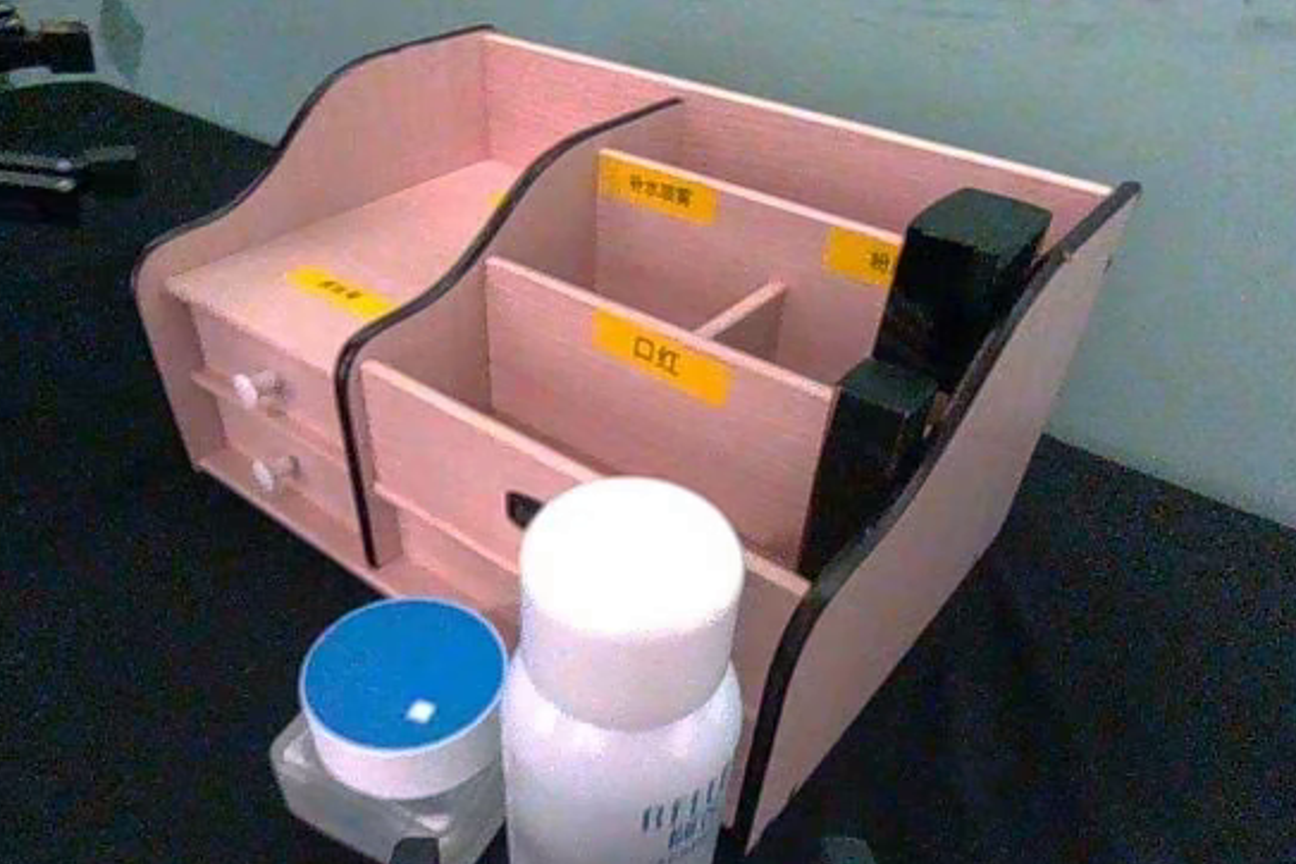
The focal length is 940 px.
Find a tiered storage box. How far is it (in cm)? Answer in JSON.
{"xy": [619, 404], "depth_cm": 30.4}
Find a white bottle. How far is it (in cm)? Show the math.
Position in the image: (624, 760)
Endpoints: (501, 759), (732, 763)
Size in the image = sqrt((732 - 501)^2 + (763 - 759)^2) = 231 px
True size: about 4.1 cm
Distance from the camera = focal length * true size / size in the image = 940 * 4.1 / 231 = 16.7 cm
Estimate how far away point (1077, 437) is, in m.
0.433
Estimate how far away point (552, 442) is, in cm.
33.4
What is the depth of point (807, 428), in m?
0.261
